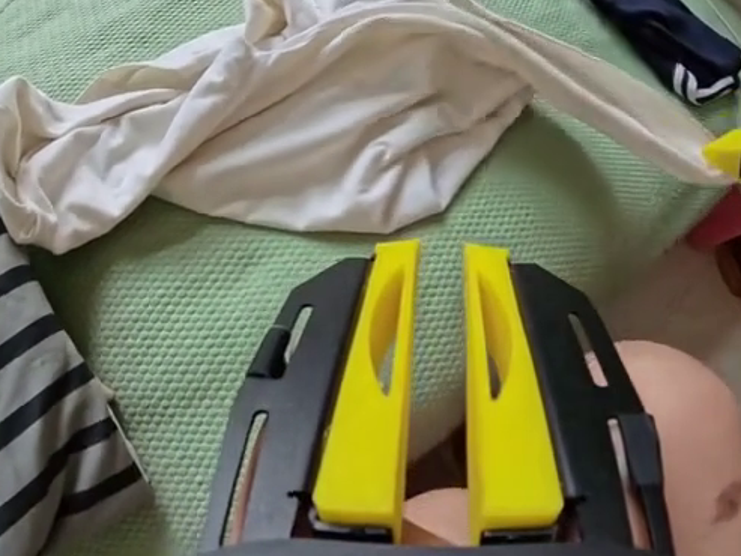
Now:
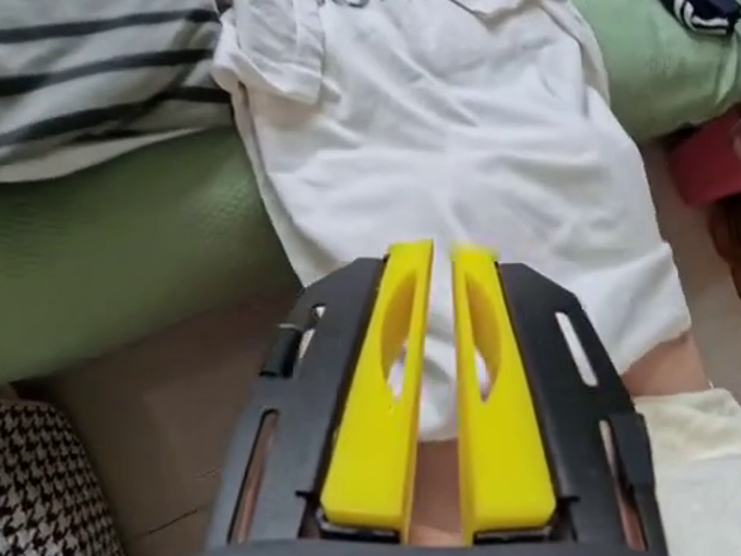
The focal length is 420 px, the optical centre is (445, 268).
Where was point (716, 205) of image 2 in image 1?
[725, 247]
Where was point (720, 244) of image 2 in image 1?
[733, 284]
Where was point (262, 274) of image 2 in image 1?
out of view
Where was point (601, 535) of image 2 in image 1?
on the gripper
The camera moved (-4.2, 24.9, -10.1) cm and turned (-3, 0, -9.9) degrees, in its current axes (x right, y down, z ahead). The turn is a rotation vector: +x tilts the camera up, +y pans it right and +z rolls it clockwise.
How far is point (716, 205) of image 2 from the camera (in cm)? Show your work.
Same point in image 1: (725, 247)
Lens distortion: too large to triangulate
Depth: about 135.8 cm
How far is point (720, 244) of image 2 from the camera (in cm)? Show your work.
Same point in image 1: (733, 284)
Lens distortion: too large to triangulate
Depth: about 136.6 cm
